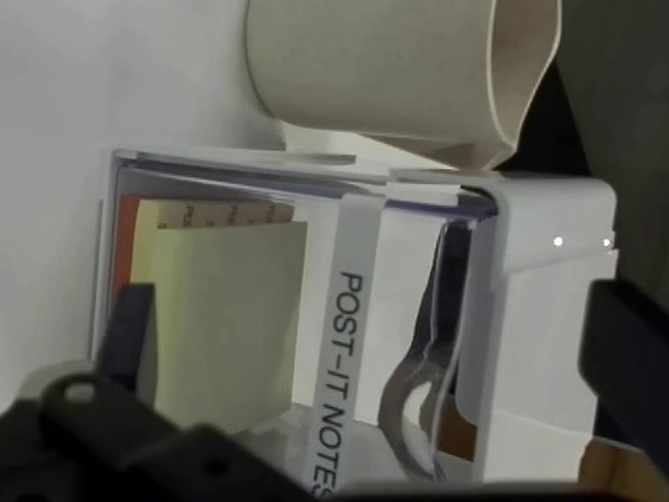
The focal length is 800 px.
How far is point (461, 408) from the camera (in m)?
0.20
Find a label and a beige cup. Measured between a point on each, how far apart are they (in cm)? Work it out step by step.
Label: at (362, 208), depth ≈ 20.5 cm
Beige cup: at (406, 20), depth ≈ 27.5 cm
Gap in the image plane ≈ 7.0 cm
Depth gap = 27.5 - 20.5 = 7.0 cm
Distance = √(gap in the image plane² + depth gap²) = √(7.0² + 7.0²) = 9.9 cm
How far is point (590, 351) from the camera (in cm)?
15.9
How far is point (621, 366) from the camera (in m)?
0.15
